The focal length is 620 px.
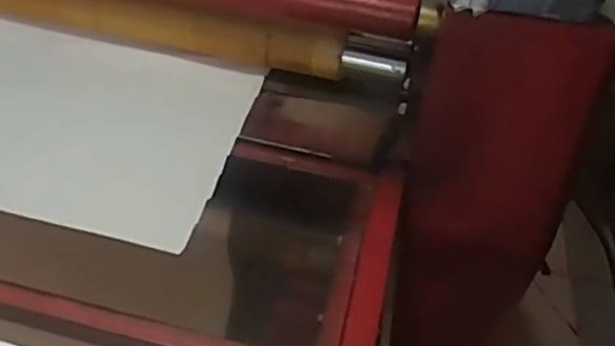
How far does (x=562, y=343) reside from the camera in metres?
1.78

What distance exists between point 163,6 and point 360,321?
0.69 metres

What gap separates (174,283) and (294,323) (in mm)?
443

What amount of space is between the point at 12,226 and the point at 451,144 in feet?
2.43

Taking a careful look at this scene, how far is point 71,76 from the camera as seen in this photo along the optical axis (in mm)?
1068

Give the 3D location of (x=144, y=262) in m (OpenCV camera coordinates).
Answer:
(-0.275, 0.150, 1.053)

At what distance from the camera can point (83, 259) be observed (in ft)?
3.40

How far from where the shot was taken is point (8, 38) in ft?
3.54

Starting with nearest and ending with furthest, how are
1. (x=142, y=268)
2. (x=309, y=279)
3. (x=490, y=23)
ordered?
1. (x=490, y=23)
2. (x=142, y=268)
3. (x=309, y=279)

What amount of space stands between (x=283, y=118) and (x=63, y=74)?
0.39 metres

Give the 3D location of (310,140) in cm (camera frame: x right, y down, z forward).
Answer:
(0.5, -5.7, 105.4)

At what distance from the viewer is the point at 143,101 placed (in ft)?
3.47

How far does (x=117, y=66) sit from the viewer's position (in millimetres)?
1066

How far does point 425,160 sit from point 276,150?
297 millimetres

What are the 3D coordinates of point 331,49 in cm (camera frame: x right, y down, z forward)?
(4.1, -21.3, 106.2)

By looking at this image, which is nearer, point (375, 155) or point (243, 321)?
point (375, 155)

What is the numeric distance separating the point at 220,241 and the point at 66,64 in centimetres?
40.6

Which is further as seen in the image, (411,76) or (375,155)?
(411,76)

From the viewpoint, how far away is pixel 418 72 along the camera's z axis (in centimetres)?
104.4

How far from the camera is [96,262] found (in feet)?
3.42

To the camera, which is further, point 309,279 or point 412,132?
point 309,279

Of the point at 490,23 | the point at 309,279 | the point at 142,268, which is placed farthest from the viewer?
the point at 309,279

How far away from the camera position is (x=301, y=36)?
3.502ft
